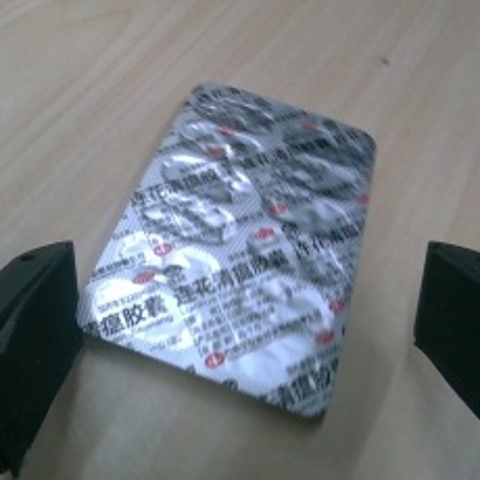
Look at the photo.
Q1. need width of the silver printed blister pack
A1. Roughly 58 mm.

